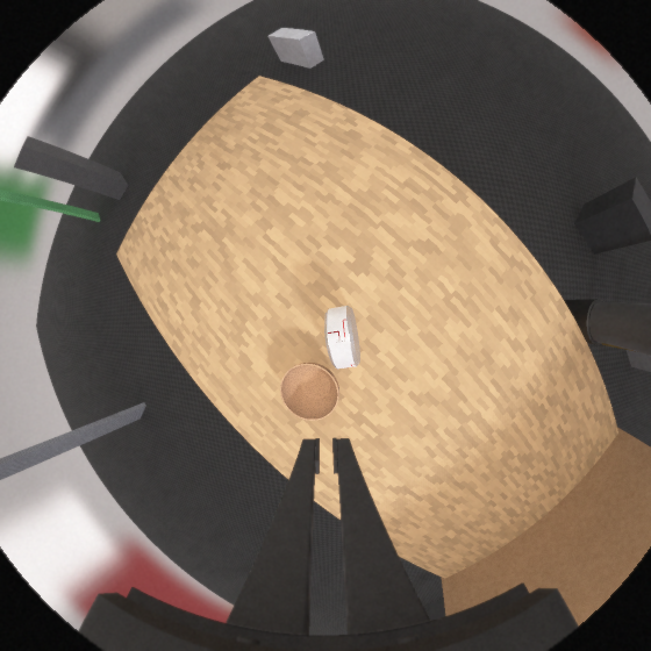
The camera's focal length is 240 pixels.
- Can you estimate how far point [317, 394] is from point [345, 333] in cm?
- approximately 15 cm
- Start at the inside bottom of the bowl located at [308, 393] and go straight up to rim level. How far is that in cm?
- approximately 4 cm
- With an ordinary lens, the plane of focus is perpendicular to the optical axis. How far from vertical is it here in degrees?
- approximately 78 degrees
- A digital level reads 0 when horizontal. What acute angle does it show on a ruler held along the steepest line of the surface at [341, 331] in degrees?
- approximately 15 degrees
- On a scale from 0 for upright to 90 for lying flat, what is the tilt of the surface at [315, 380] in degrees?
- approximately 90 degrees
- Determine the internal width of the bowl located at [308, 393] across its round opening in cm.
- approximately 9 cm
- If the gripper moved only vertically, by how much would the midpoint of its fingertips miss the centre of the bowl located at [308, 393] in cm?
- approximately 9 cm
